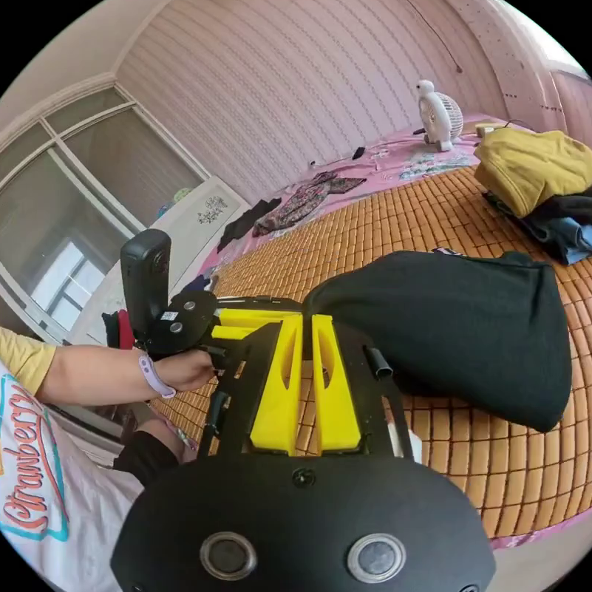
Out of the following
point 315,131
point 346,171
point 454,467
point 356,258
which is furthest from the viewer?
point 315,131

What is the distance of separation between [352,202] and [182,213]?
1.381 meters

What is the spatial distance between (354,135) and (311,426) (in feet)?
5.731

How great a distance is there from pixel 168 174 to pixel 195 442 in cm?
209.6

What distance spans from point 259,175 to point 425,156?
146.1 centimetres

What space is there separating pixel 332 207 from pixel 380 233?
0.341 meters

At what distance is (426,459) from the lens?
0.148 m

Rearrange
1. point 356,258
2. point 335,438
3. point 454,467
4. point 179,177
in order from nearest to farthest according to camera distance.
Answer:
point 335,438
point 454,467
point 356,258
point 179,177

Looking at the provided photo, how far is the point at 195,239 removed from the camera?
1.475m

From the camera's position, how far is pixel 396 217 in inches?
18.27

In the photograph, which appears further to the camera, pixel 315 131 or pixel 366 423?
pixel 315 131

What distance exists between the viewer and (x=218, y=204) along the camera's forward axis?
5.557 ft

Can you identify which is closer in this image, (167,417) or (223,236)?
(167,417)

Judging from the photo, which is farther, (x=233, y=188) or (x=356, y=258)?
(x=233, y=188)

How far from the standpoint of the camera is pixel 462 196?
364 mm

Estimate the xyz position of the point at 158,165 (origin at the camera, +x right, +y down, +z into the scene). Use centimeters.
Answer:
(-126.6, -122.6, 147.1)

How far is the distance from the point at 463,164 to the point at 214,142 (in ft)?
6.119

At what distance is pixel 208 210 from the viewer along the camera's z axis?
5.303ft

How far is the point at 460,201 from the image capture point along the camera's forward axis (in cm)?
36.1

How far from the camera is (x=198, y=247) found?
1.479 m

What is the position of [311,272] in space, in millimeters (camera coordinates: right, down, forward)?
(39, -61, 532)

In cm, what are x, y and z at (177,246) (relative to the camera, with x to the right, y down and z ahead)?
(-86.4, -37.4, 136.9)

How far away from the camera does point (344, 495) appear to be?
0.112ft
